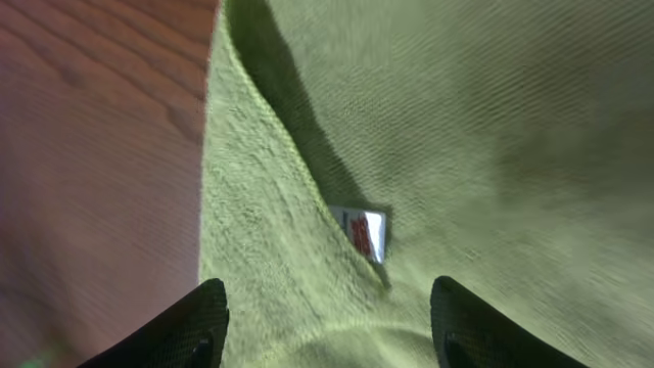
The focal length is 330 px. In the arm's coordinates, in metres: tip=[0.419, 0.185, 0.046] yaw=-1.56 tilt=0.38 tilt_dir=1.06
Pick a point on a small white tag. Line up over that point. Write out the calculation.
Small white tag: pixel (362, 223)
Going straight down, the gripper lands at: (366, 234)
Offset right in the picture ~ -0.002 m
Offset up in the picture ~ 0.005 m
Picture right, in the arm's axes = (cos(yaw), sin(yaw)) = (cos(-1.56), sin(-1.56)) = (0.011, -1.000)
Picture up, in the arm's axes = (-sin(yaw), cos(yaw)) = (1.000, 0.011)
Move = offset right * picture right + offset up * picture up = -0.002 * (0.011, -1.000) + 0.005 * (1.000, 0.011) = (0.005, 0.002) m
New position = tip + move = (0.419, 0.185) + (0.005, 0.002) = (0.424, 0.187) m
Length of the move = sqrt(0.005**2 + 0.002**2) = 0.005 m
Lined up to begin with (within 0.02 m)? 0.005 < 0.02, so yes
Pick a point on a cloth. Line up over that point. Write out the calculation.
Cloth: pixel (448, 112)
Going straight down, the gripper lands at: (366, 234)
Offset right in the picture ~ 0.029 m
Offset up in the picture ~ 0.053 m
Picture right, in the arm's axes = (cos(yaw), sin(yaw)) = (cos(-1.56), sin(-1.56)) = (0.011, -1.000)
Picture up, in the arm's axes = (-sin(yaw), cos(yaw)) = (1.000, 0.011)
Move = offset right * picture right + offset up * picture up = 0.029 * (0.011, -1.000) + 0.053 * (1.000, 0.011) = (0.053, -0.028) m
New position = tip + move = (0.419, 0.185) + (0.053, -0.028) = (0.472, 0.157) m
Length of the move = sqrt(0.053**2 + (-0.028)**2) = 0.060 m
Lined up to begin with (within 0.02 m)? 0.060 >= 0.02, so no
